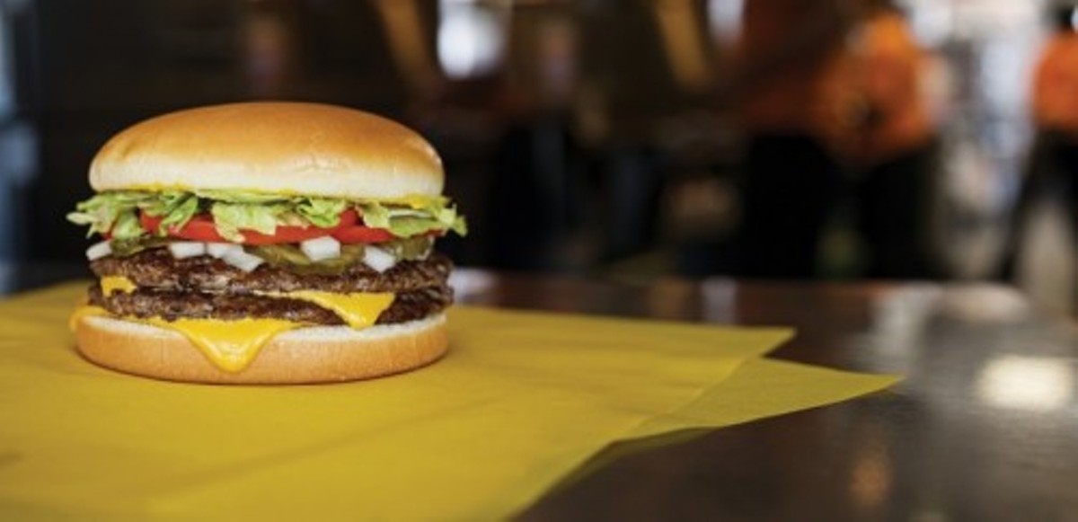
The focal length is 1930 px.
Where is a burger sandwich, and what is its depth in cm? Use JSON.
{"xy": [265, 248], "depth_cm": 55.8}
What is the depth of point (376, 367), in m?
0.57
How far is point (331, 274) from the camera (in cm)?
55.9
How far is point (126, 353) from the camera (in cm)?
56.4
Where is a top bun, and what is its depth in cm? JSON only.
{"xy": [270, 154], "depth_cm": 55.5}
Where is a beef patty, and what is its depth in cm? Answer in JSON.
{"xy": [242, 290], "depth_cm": 55.3}
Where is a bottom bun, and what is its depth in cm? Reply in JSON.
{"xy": [271, 358], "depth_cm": 55.0}
